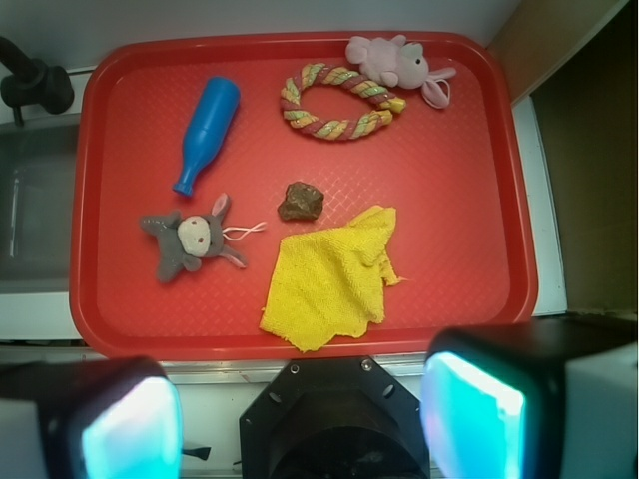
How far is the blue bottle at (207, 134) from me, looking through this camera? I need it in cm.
26.5 centimetres
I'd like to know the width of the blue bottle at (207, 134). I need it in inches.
1.2 inches
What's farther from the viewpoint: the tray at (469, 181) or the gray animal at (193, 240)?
the tray
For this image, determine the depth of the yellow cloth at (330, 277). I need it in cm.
26.7 centimetres
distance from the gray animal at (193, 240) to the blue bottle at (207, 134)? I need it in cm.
8.9 centimetres
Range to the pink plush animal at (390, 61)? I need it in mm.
285 millimetres
